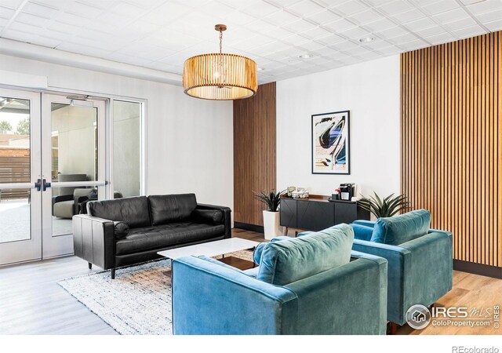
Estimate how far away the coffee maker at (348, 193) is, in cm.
497.3
